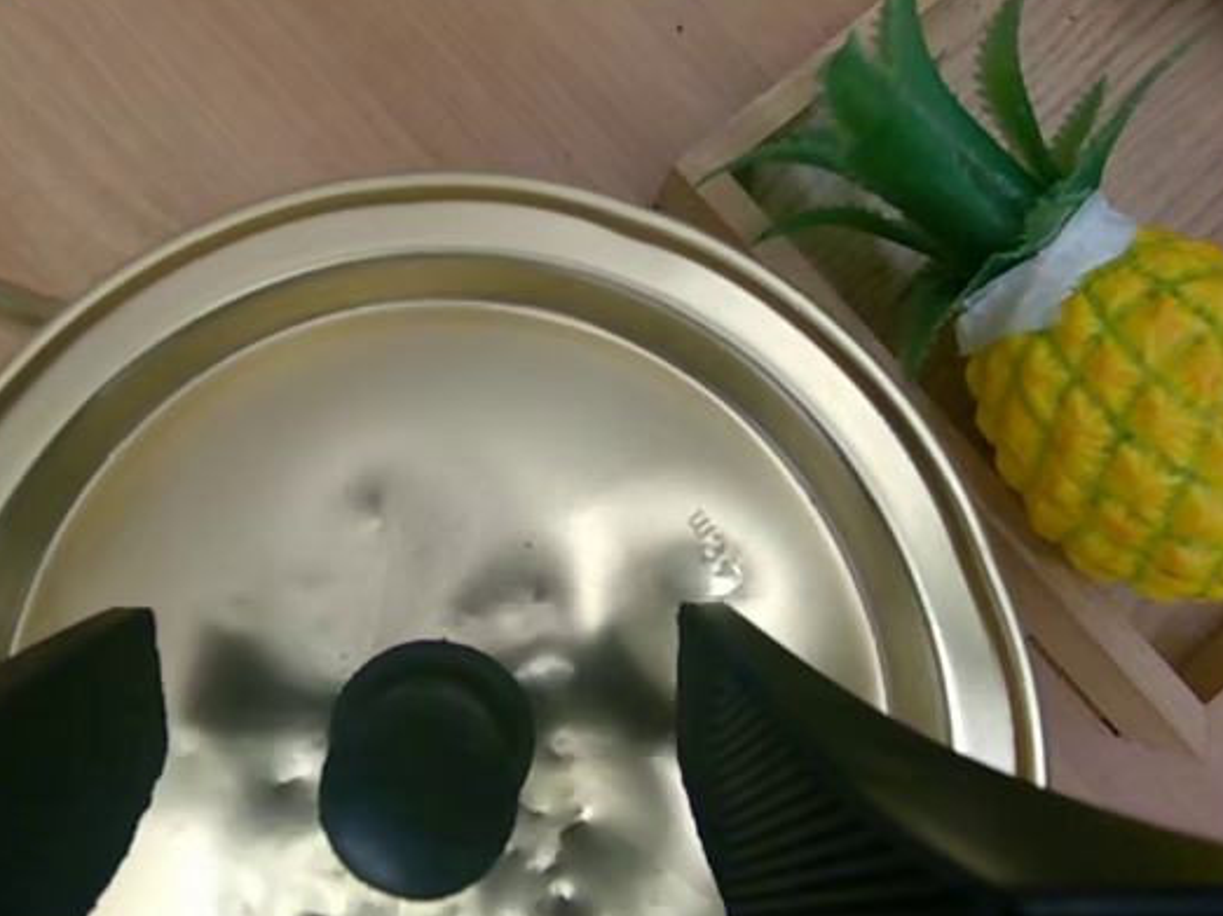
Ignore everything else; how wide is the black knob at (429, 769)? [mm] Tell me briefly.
Something like 23 millimeters.

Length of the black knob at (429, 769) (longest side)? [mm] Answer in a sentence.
It's 34 millimeters long.

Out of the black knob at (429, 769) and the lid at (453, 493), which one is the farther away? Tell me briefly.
The lid.

